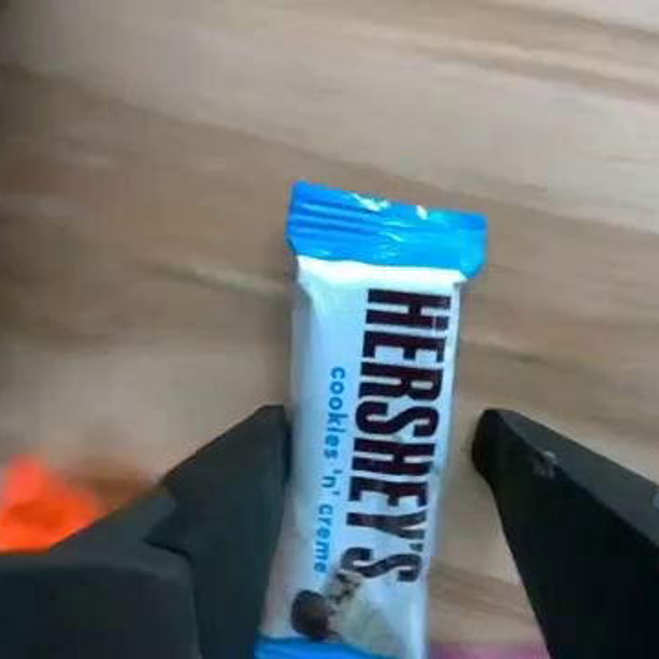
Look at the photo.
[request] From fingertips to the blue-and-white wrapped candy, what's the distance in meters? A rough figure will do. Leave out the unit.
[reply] 0.02
